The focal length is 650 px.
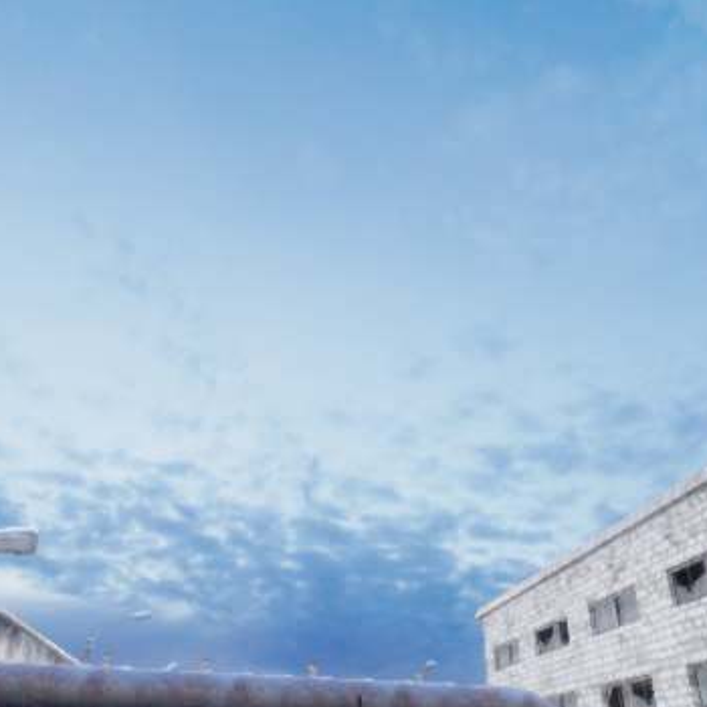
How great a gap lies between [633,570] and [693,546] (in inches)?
114

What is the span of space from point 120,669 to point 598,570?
1746cm

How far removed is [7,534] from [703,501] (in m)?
16.4

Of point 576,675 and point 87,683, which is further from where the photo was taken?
point 576,675

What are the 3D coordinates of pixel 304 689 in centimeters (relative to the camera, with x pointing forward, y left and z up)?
(824, 67, -458)

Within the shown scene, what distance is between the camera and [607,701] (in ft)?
64.5

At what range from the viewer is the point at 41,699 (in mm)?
7694

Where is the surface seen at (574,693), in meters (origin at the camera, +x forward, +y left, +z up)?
(21.58, -7.74, -12.08)

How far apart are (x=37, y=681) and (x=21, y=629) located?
27.1 metres

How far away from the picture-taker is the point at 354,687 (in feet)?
27.5

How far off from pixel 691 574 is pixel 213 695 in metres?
21.2

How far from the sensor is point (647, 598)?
1830cm

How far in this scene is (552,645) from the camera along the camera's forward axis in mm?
29980

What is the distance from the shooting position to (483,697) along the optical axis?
337 inches

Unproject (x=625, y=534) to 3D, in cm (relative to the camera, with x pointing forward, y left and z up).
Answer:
(1987, -851, -584)

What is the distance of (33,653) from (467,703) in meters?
32.3

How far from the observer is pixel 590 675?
808 inches

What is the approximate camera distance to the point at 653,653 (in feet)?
57.8

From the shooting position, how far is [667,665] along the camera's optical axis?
17.0 m
